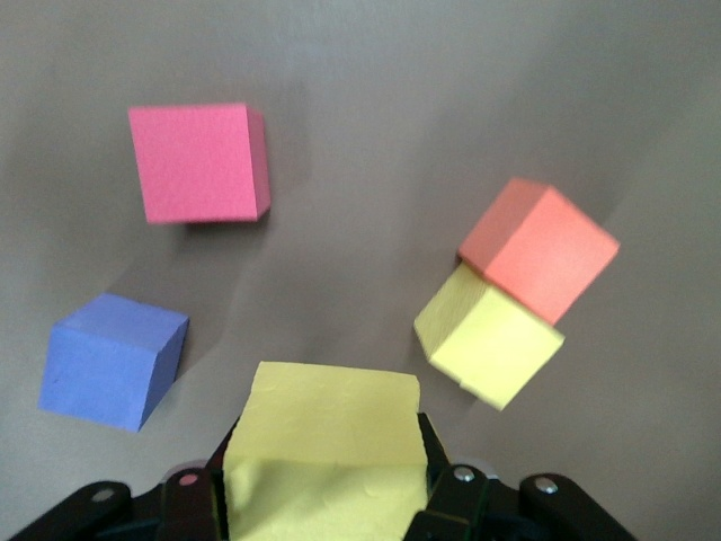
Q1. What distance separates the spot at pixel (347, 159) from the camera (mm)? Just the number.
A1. 290

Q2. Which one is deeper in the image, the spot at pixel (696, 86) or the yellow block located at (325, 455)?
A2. spot at pixel (696, 86)

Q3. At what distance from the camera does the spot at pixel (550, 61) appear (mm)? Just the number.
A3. 281

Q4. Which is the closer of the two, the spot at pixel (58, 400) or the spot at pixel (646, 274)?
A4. spot at pixel (58, 400)

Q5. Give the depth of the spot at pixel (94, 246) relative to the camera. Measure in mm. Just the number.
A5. 298

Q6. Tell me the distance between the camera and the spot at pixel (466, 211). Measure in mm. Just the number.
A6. 305

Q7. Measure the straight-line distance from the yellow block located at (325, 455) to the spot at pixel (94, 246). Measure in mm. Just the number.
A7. 264

